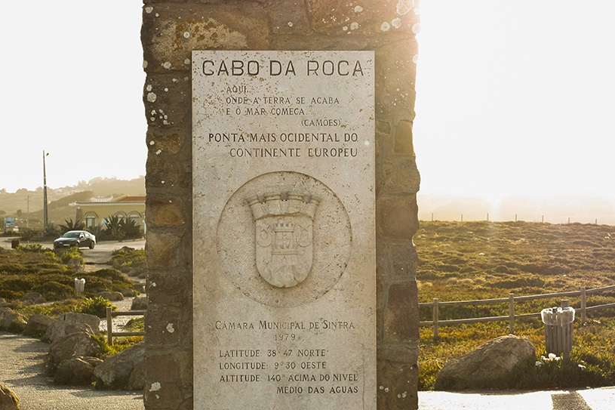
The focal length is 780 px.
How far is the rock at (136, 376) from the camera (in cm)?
975.8
